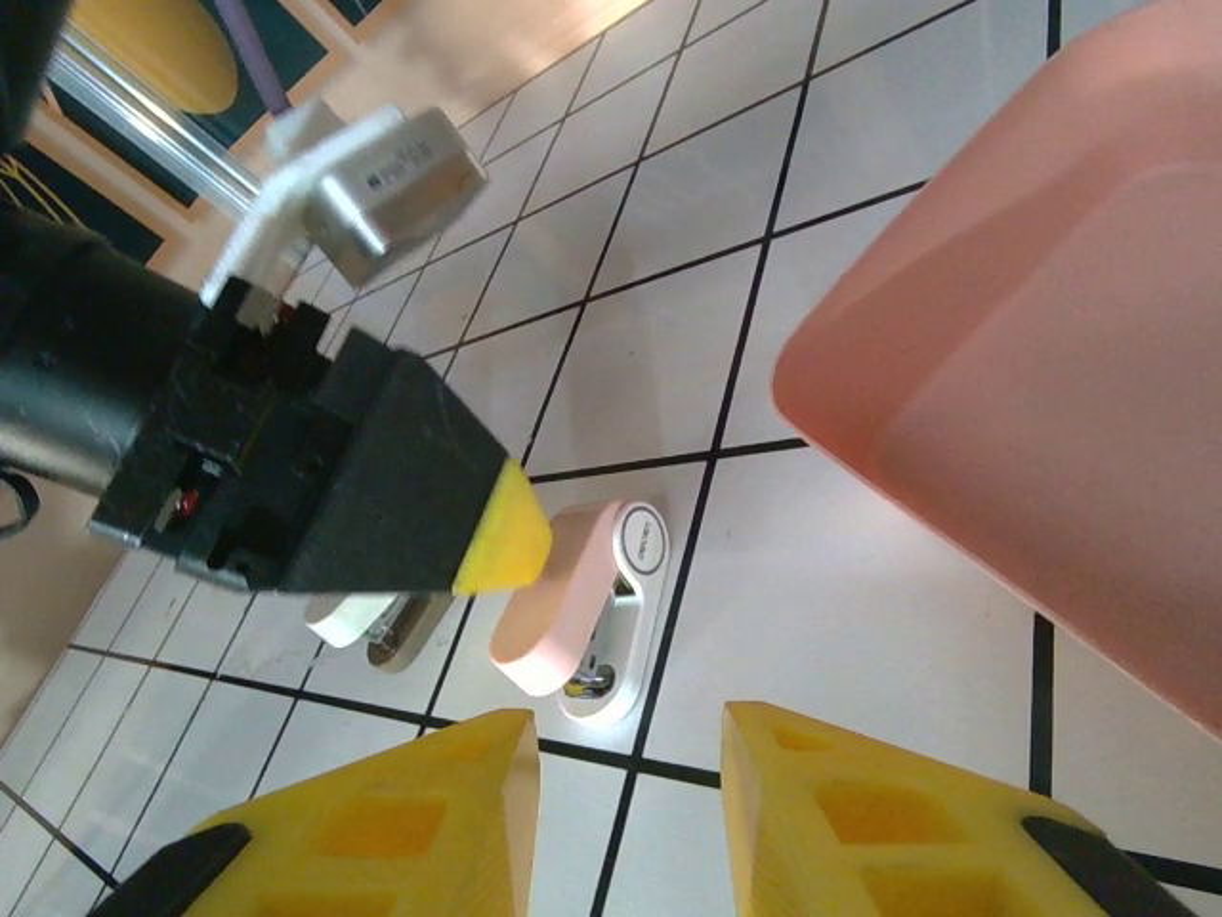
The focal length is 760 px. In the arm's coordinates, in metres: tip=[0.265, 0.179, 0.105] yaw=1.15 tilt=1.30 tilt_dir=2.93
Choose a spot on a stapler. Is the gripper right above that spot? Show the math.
Stapler: at (575, 631)
Where the gripper would land: (921, 903)
Error right in the picture ≈ -0.063 m
Error up in the picture ≈ 0.070 m
Picture right, in the arm's axes = (cos(yaw), sin(yaw)) = (cos(1.15), sin(1.15)) = (0.408, 0.913)
Picture up, in the arm's axes = (-sin(yaw), cos(yaw)) = (-0.913, 0.408)
Move = error right × picture right + error up × picture up = -0.063 × (0.408, 0.913) + 0.070 × (-0.913, 0.408) = (-0.090, -0.029) m
Goal = tip + move = (0.265, 0.179) + (-0.090, -0.029) = (0.175, 0.150) m
Length of the move = √((-0.090)² + (-0.029)²) = 0.095 m
Lined up (within 0.02 m)? 0.095 ≥ 0.02, so no
